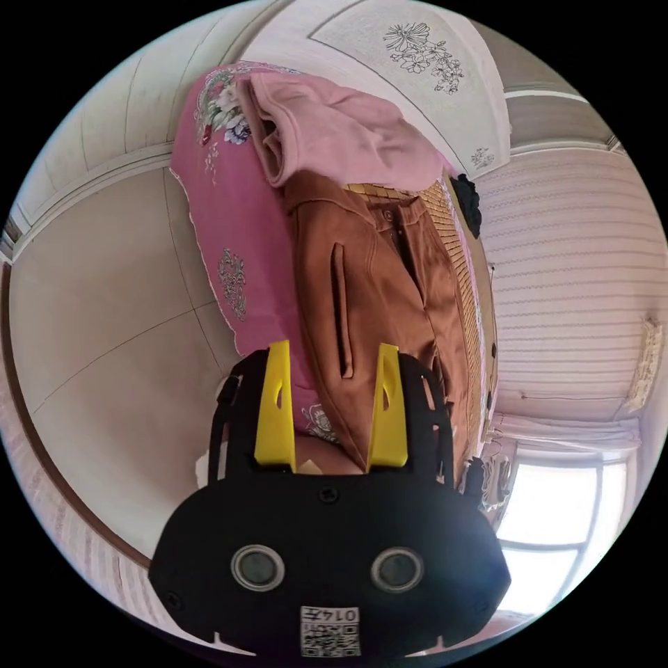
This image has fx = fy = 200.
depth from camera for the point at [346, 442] 0.238 metres
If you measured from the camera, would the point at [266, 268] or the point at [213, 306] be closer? the point at [266, 268]
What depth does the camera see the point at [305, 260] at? 0.179 metres
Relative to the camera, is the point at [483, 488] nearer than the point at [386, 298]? no
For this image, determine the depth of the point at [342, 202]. 0.178 metres
